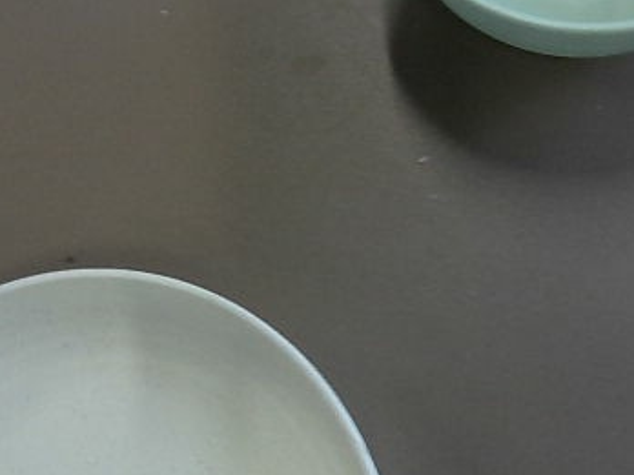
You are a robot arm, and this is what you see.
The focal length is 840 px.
Which one is closer to the lens, the point at (184, 273) or the point at (585, 437), in this image?
the point at (585, 437)
Is the gap between the camera and the point at (266, 153) smaller than 60 centimeters?
yes
In this picture, how far from the camera is the point at (239, 70)?
32.1 centimeters
Tell me how far it is between the point at (299, 337) and the point at (445, 313).
5.1 centimeters
